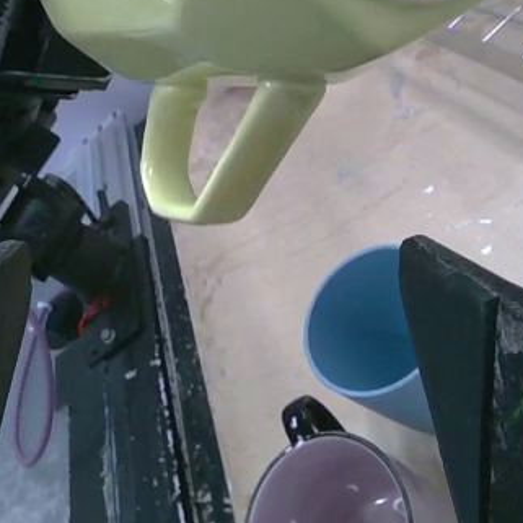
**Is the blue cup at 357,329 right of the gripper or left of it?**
That's right.

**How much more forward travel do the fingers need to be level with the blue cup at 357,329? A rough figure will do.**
7cm forward.

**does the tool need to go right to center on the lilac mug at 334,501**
Yes.

